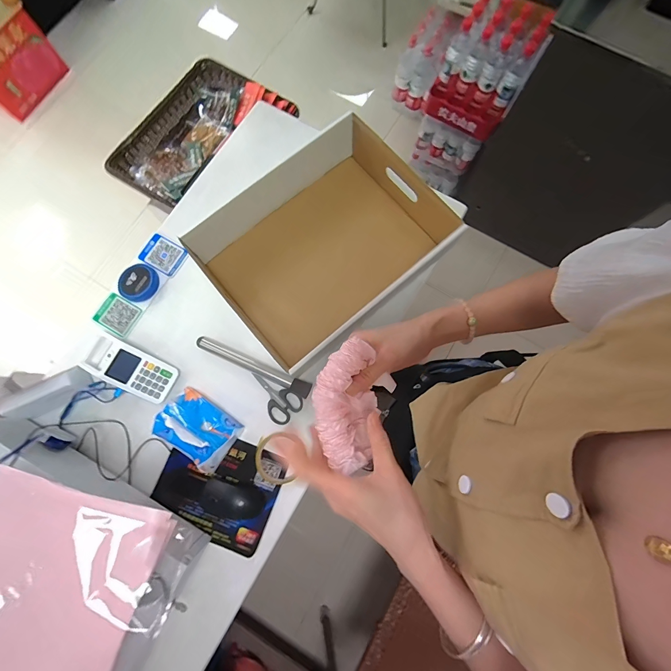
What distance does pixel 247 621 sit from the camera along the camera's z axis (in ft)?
3.760

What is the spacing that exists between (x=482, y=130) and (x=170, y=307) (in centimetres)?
114.6

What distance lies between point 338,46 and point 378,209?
1594 mm

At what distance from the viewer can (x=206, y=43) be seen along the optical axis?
1831 mm

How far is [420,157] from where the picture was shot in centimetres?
132.2

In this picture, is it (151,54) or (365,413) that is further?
(151,54)

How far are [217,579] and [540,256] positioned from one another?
1.611 meters

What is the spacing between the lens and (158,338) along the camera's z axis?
0.640 metres

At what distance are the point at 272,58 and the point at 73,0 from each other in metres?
0.916

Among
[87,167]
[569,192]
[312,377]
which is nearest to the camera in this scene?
[312,377]

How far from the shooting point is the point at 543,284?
355mm

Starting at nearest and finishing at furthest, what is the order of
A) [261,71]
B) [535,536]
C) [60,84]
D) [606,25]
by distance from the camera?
[535,536] < [606,25] < [60,84] < [261,71]

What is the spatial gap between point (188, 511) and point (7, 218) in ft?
6.190

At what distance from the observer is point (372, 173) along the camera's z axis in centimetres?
69.0

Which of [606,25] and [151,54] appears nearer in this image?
[606,25]

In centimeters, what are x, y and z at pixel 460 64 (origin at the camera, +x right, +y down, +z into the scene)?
(38.7, -83.9, 100.4)

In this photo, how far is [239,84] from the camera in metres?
0.858

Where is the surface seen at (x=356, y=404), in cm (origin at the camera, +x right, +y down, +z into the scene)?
(2.3, 7.6, 35.9)

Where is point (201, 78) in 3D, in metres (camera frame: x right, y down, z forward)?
(-0.362, -0.692, 0.874)

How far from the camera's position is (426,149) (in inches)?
50.06

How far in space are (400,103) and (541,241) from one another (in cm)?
93.2

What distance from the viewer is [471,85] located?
3.378 feet

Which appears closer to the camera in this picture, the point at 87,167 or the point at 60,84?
the point at 60,84
